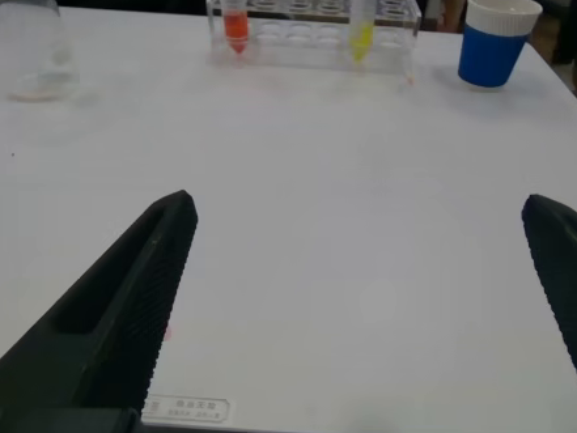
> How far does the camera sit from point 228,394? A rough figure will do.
It's about 22 centimeters away.
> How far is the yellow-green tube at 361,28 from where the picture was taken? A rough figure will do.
It's about 49 centimeters away.
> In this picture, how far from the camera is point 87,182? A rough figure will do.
It's 36 centimeters away.
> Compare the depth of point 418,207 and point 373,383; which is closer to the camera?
That would be point 373,383.
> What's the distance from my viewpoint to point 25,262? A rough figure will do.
Somewhere near 29 centimeters.
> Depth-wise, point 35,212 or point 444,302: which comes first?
Point 444,302, I think.
